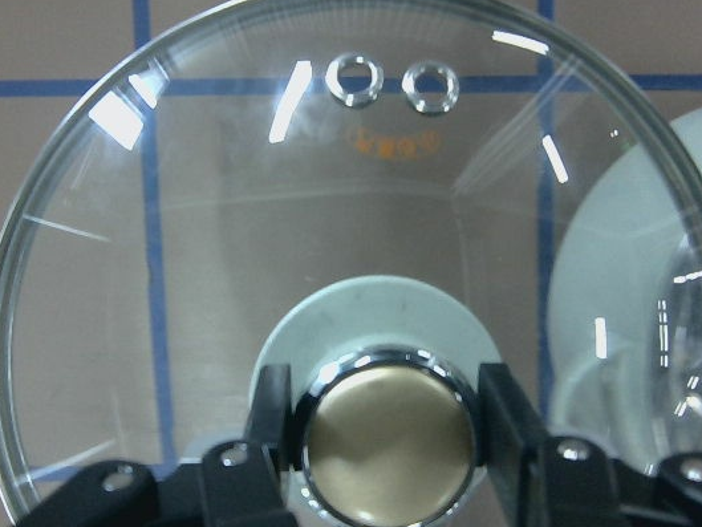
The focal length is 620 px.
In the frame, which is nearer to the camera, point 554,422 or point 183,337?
point 554,422

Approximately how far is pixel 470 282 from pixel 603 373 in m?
0.167

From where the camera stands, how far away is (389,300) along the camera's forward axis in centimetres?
15.6

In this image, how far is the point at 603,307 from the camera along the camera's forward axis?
0.746 feet

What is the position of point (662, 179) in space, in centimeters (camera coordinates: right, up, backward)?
(9.7, 2.6, -19.3)

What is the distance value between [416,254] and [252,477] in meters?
0.300

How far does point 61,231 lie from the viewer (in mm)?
348

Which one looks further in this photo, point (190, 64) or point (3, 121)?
point (3, 121)

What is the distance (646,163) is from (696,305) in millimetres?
48

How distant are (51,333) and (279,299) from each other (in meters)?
0.140

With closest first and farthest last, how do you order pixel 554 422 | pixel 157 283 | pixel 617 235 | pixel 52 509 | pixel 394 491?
pixel 52 509
pixel 394 491
pixel 617 235
pixel 554 422
pixel 157 283

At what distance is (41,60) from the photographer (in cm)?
35.9

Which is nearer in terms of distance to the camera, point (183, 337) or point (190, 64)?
point (190, 64)

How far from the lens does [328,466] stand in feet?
0.440

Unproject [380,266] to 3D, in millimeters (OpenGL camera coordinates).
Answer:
(18, -2, -383)

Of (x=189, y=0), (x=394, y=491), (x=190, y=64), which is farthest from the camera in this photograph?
(x=189, y=0)

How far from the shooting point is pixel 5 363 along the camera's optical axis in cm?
18.4

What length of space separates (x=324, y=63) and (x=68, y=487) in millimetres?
165

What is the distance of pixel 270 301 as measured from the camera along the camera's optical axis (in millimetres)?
398

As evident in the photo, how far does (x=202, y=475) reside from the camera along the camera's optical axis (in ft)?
0.343

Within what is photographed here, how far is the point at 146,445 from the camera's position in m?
0.394

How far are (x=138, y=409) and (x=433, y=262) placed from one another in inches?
8.21

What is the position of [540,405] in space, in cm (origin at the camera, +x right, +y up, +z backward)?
(12.0, -9.0, -39.5)
